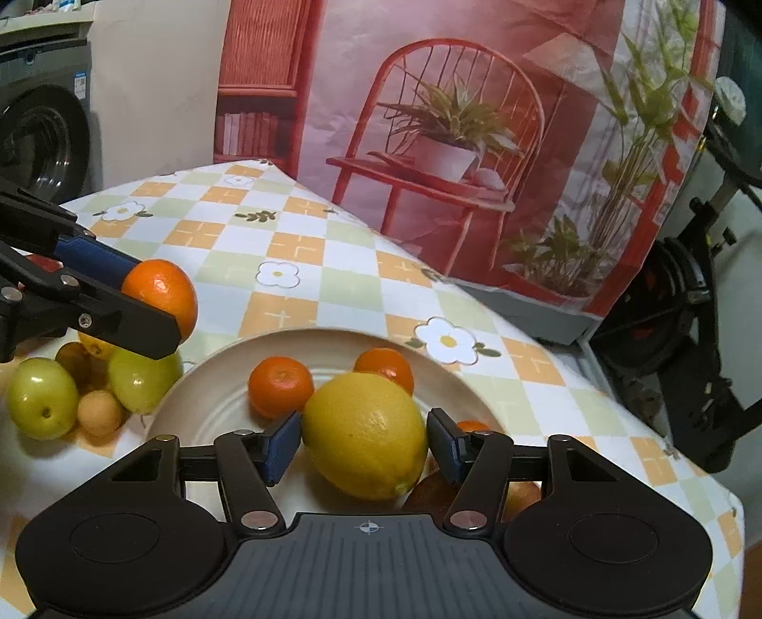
Between the beige plate at pixel (205, 407) and the apple at pixel (138, 381), the one more in the foreground is the apple.
The breadth of the yellow lemon at pixel (363, 431) is about 2 inches.
The distance between the lens and the yellow lemon at pixel (363, 431) is 5 inches.
